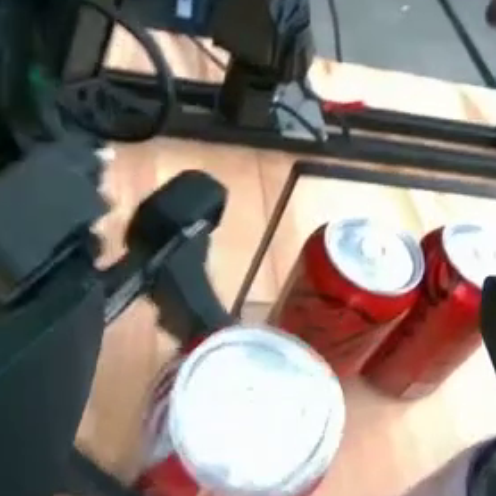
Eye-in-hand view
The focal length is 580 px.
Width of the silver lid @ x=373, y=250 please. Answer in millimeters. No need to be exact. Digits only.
51

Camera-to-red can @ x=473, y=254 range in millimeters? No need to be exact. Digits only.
314

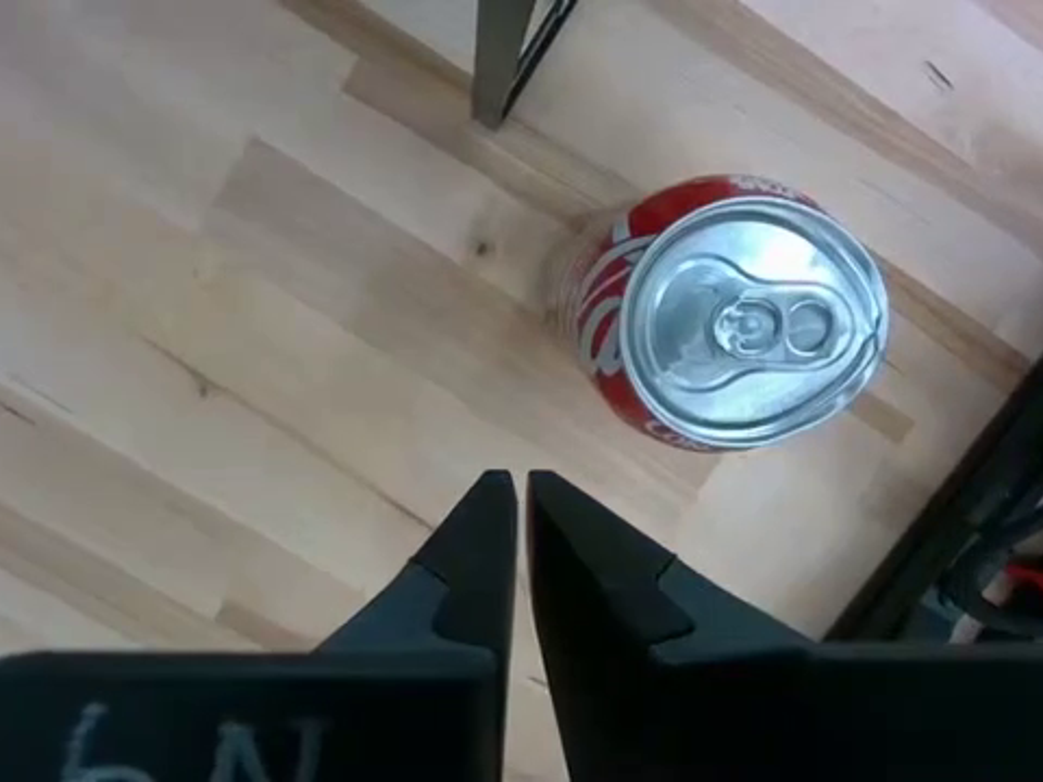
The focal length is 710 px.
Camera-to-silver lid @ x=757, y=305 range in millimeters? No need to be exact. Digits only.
144

